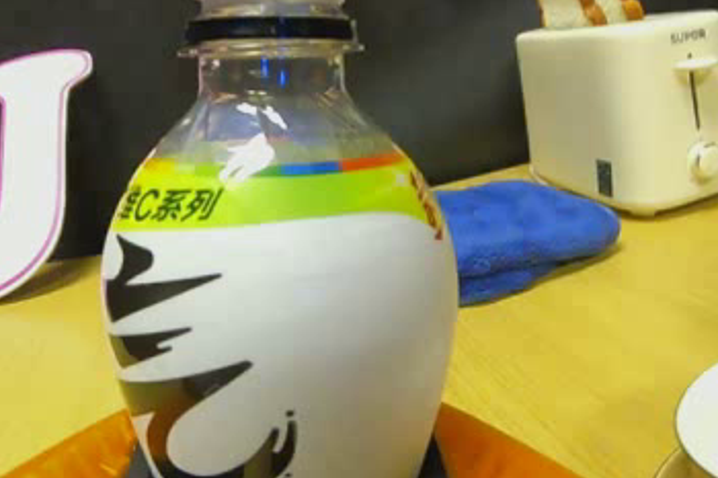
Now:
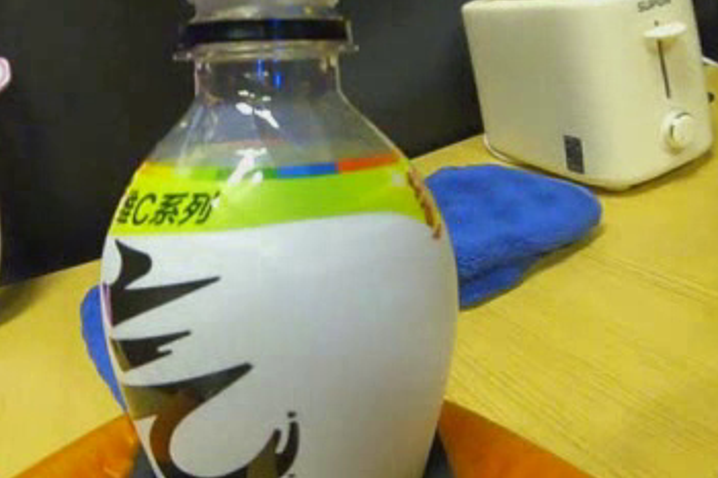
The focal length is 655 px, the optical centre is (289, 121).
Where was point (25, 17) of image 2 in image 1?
[111, 17]
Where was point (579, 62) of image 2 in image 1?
[614, 90]
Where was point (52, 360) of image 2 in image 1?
[86, 330]
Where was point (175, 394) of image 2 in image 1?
on the gripper
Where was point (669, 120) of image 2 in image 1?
[697, 149]
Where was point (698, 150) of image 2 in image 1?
out of view
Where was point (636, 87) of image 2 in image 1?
[666, 116]
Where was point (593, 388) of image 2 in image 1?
[576, 377]
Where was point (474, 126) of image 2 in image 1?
[521, 153]
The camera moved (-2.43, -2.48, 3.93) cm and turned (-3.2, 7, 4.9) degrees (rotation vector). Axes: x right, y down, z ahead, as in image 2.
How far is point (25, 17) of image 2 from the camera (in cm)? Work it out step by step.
Same point in image 1: (111, 17)
Lens distortion: too large to triangulate
Estimated depth ≈ 55.2 cm
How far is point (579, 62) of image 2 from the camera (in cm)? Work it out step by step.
Same point in image 1: (614, 90)
Lens distortion: too large to triangulate
Estimated depth ≈ 43.9 cm
